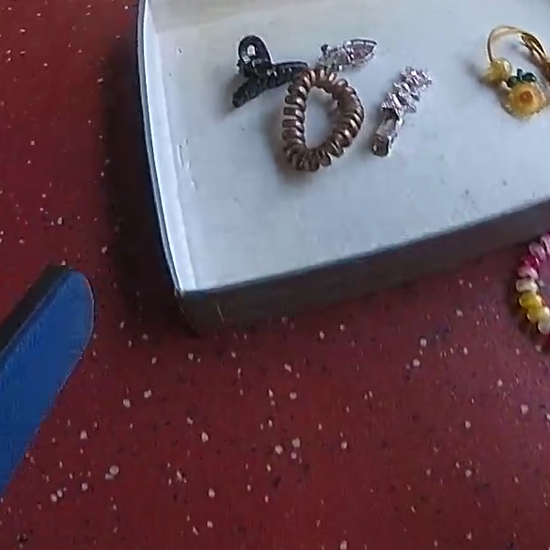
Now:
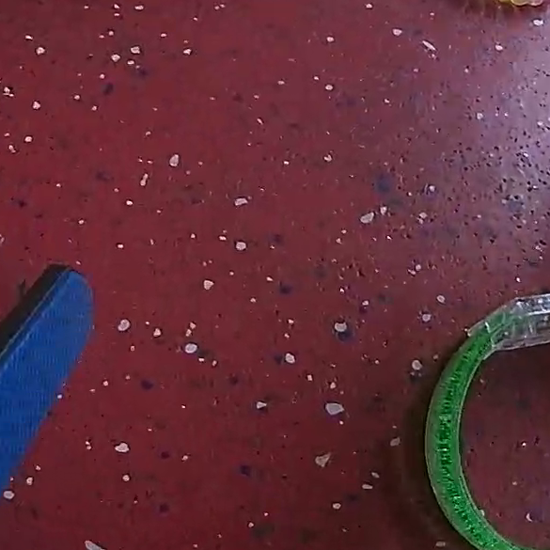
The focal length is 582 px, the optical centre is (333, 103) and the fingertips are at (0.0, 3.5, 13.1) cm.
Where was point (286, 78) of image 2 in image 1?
[431, 468]
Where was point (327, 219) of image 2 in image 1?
out of view
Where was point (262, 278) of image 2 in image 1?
out of view
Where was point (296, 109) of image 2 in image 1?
[441, 496]
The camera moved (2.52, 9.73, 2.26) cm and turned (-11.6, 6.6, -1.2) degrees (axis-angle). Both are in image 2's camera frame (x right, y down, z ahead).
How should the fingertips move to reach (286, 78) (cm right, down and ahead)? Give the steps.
Match in image 1: (431, 468)
Lens distortion: too large to triangulate
Estimated depth ≈ 17.4 cm
Right of the camera = (x - centre x) · depth / focal length = (286 - 333) · 17.4 / 582 = -1.4 cm
Down from the camera = (y - centre y) · depth / focal length = (78 - 103) · 17.4 / 582 = -0.7 cm
Offset = (right, down, depth) - fingertips = (-1.4, -0.7, 17.4) - (0.0, 3.5, 13.1) = (-1.4, -4.2, 4.3) cm
Between the fingers? no
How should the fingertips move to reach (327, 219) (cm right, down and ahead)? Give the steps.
Match in image 1: out of view, so can't triangulate
Estimated depth ≈ 14.9 cm
Right of the camera = (x - centre x) · depth / focal length = (327 - 333) · 14.9 / 582 = -0.2 cm
Down from the camera = (y - centre y) · depth / focal length = (219 - 103) · 14.9 / 582 = 3.0 cm
Offset = (right, down, depth) - fingertips = (-0.2, 3.0, 14.9) - (0.0, 3.5, 13.1) = (-0.2, -0.5, 1.8) cm
Between the fingers? no
